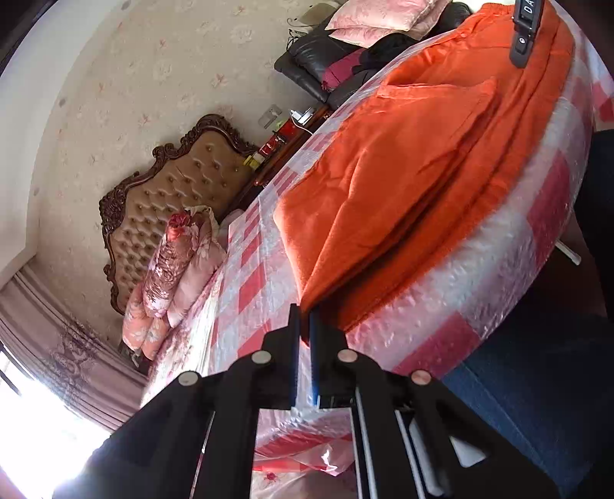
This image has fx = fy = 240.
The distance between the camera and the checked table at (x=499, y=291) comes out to 8.0cm.
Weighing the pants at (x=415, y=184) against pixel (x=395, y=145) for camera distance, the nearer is the pants at (x=415, y=184).
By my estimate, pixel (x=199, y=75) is 113.6cm from the camera.
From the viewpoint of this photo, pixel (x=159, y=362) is 123.1cm away.
